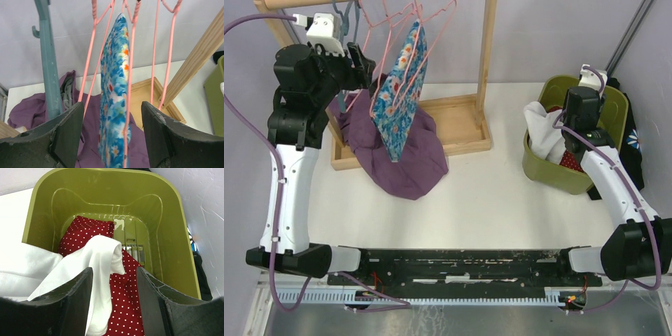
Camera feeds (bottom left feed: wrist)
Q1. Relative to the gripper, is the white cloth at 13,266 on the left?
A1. Yes.

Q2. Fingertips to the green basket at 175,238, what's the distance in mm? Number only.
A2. 206

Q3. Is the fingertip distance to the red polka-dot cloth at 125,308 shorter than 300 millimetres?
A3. Yes.

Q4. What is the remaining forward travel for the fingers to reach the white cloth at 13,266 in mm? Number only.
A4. 33

